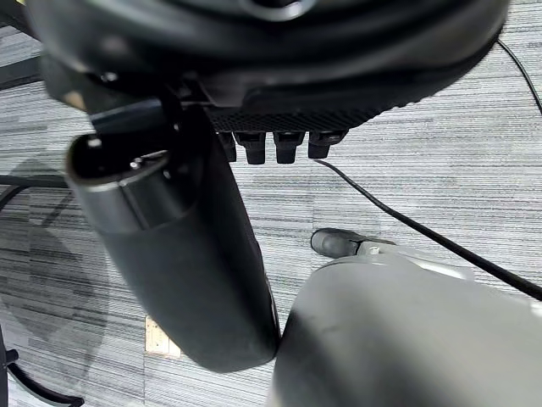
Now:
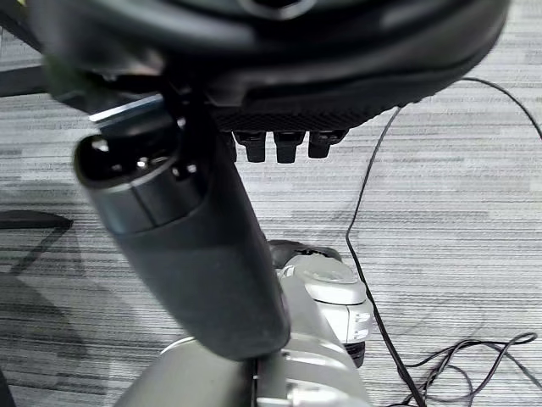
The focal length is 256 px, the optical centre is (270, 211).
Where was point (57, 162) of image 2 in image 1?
[71, 135]
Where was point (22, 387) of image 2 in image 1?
[49, 316]
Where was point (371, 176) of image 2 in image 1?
hidden
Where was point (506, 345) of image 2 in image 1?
hidden
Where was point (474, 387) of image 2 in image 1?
hidden
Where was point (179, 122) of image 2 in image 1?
on the gripper
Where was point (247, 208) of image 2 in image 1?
on the gripper
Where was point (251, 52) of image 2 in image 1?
on the gripper
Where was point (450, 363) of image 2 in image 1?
hidden
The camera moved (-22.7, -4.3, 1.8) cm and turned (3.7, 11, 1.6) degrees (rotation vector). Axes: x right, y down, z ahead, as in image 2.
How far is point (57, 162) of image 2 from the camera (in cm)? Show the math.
Same point in image 1: (71, 135)
Lens distortion: small
Corrected for the turn = (71, 135) rotated by (-3.7, -11, -1.6) degrees = (-20, 147)
Shift in x = -20 − 57 = -77 px
Pixels from centre = -20 − 270 = -290 px
Depth = (focal length × move right − pixels from centre × move ahead) / shift = (256 × (-22.7) − (-290) × 1.8) / (-77) = (-5811.2 − (-522)) / (-77) = -5289.2 / (-77) = 68.7 cm
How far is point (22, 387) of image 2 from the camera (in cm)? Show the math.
Same point in image 1: (49, 316)
Lens distortion: too large to triangulate
Depth ≈ 67.0 cm
